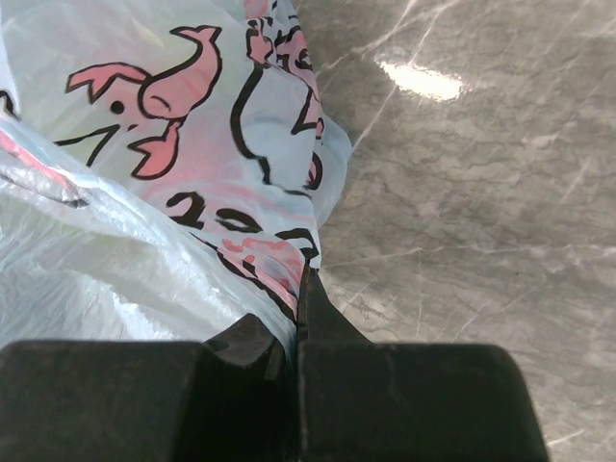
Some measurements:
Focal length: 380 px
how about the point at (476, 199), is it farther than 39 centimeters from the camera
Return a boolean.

false

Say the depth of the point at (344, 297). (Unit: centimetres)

about 30.7 centimeters

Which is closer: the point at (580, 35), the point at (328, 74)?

the point at (580, 35)

